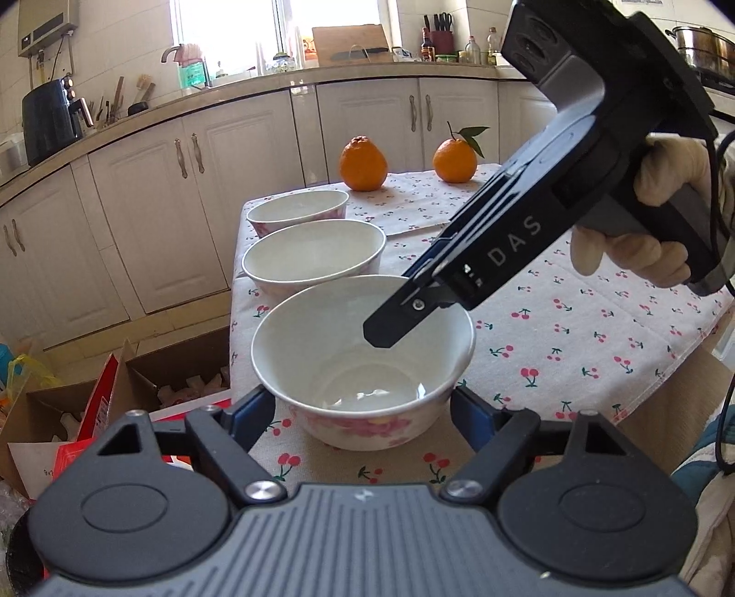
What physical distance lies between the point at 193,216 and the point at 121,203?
29.1cm

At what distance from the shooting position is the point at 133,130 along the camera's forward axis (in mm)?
813

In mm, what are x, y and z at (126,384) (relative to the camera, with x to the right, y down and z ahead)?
(-473, 151, 549)

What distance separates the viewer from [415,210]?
461 millimetres

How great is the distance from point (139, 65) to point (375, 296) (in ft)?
5.66

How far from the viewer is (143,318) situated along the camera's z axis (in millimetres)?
1191

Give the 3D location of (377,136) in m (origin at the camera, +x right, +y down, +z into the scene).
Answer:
(0.049, -0.627, 1.140)

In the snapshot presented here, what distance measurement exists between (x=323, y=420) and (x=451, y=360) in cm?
6.8

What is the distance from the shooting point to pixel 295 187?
1150mm

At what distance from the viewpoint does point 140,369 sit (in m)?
0.61

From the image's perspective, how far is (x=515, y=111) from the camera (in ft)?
3.65

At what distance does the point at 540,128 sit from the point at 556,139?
4.056ft

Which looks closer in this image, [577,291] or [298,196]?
[577,291]

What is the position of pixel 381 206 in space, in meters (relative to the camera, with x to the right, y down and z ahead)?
(0.025, -0.150, 0.490)

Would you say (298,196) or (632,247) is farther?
(298,196)

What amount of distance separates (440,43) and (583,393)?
1797 millimetres

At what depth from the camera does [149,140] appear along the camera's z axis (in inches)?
34.55

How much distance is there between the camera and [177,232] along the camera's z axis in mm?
1082

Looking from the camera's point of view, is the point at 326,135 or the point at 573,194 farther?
the point at 326,135

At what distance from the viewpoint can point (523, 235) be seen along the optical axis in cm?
9.6

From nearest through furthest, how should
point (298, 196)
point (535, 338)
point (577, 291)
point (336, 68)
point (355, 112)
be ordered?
point (535, 338) → point (577, 291) → point (298, 196) → point (336, 68) → point (355, 112)

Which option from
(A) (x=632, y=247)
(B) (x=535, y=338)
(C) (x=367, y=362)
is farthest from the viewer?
(B) (x=535, y=338)

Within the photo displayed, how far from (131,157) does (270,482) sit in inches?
49.25
